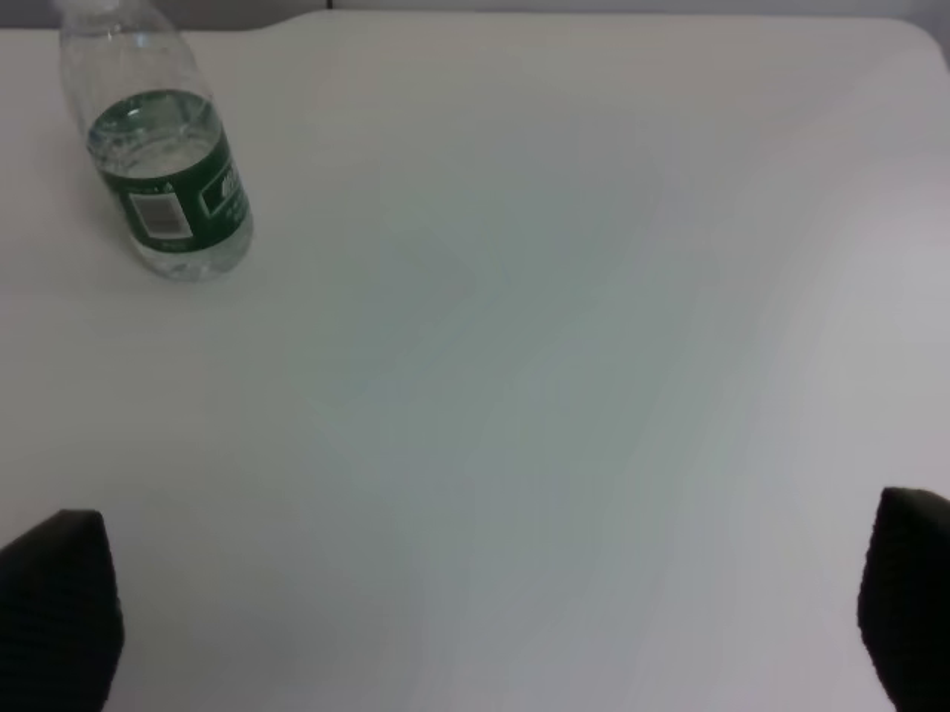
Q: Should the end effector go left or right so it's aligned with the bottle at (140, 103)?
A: My answer: left.
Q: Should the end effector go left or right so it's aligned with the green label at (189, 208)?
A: My answer: left.
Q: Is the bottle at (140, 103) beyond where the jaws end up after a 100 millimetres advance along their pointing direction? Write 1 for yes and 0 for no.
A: 1
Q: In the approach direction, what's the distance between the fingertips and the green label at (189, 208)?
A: 12.2 inches from the fingertips.
